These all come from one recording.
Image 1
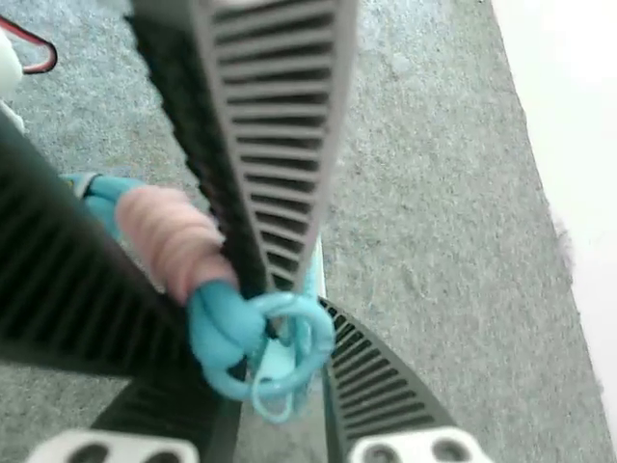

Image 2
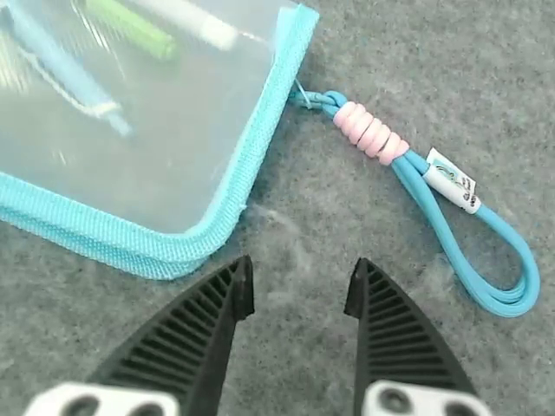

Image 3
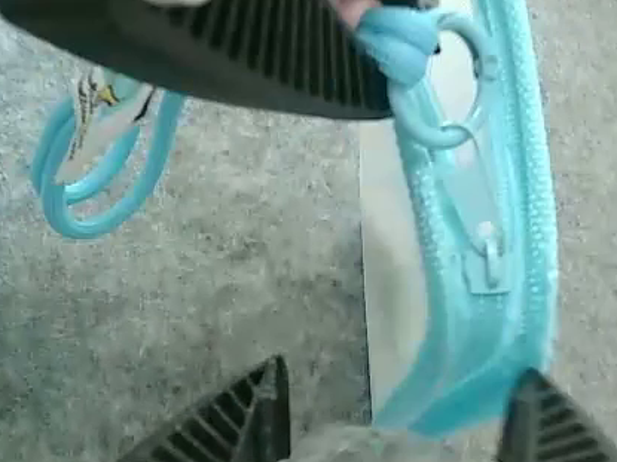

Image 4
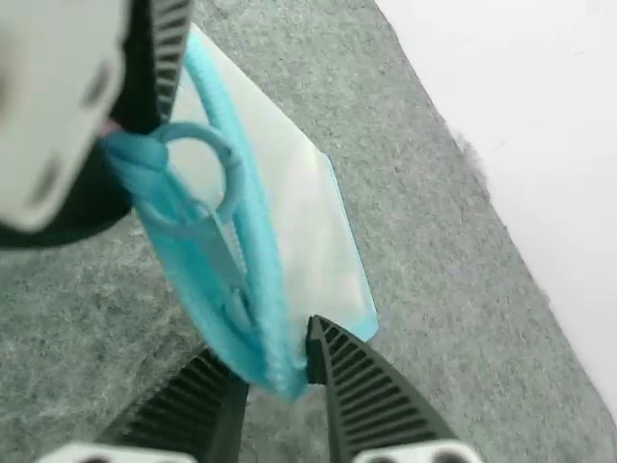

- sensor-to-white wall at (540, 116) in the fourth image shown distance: 0.344 m.
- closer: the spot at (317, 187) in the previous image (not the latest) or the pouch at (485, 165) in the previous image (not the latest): The pouch at (485, 165) in the previous image (not the latest).
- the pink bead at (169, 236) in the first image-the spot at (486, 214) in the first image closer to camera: The pink bead at (169, 236) in the first image.
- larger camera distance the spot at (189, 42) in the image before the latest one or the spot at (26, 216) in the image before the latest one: The spot at (26, 216) in the image before the latest one.
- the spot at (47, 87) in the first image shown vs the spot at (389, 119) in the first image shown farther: The spot at (389, 119) in the first image shown.
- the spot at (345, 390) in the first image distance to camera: 0.093 m.
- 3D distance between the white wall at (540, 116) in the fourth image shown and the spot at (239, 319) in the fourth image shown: 0.330 m.
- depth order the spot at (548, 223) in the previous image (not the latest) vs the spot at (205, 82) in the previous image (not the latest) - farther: The spot at (548, 223) in the previous image (not the latest).
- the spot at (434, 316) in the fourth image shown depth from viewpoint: 0.307 m.
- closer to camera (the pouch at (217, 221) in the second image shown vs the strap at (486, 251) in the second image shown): The pouch.
